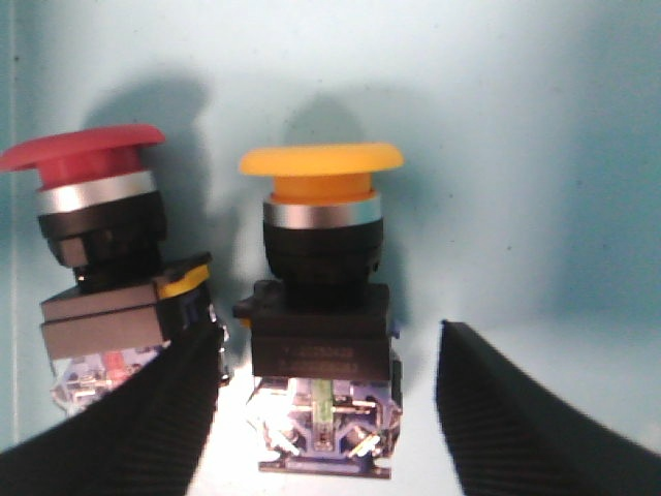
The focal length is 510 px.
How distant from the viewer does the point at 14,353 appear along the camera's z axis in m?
0.17

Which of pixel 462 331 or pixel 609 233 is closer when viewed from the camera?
pixel 462 331

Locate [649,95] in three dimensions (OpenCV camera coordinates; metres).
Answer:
(0.089, -0.039, 0.142)

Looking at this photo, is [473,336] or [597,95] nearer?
[473,336]

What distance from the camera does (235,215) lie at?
158 mm

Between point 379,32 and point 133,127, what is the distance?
0.243 ft

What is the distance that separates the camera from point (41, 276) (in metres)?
0.16

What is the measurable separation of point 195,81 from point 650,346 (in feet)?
0.52

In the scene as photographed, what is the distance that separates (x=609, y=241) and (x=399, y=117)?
70 millimetres

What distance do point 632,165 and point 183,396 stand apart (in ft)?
0.44

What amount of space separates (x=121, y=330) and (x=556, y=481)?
10.2 cm

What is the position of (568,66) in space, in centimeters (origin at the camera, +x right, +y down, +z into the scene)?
(6.8, -4.8, 14.4)

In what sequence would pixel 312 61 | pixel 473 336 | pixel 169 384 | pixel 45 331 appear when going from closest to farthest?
pixel 169 384
pixel 473 336
pixel 45 331
pixel 312 61

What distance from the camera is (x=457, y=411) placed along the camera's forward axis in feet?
0.34

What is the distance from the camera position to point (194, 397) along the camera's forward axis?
99 millimetres

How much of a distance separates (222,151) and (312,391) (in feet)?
0.26

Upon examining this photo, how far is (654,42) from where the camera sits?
140 millimetres

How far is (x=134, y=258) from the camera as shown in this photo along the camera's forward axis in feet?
0.45

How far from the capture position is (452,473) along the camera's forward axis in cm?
16.2

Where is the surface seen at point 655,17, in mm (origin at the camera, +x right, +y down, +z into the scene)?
(89, -60, 139)

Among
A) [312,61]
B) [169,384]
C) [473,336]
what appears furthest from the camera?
[312,61]

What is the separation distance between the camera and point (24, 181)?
0.16m

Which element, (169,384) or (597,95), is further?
(597,95)
